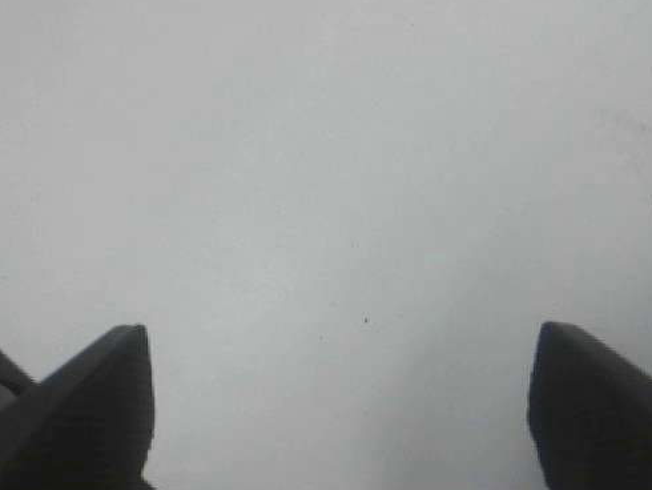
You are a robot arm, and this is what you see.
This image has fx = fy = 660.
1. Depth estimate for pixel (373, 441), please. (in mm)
259mm
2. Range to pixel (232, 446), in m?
0.267m
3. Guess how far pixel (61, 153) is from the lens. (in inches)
12.0in
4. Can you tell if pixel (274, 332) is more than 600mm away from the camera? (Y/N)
N
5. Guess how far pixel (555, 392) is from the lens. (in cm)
11.0cm
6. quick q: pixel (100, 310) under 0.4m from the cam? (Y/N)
Y
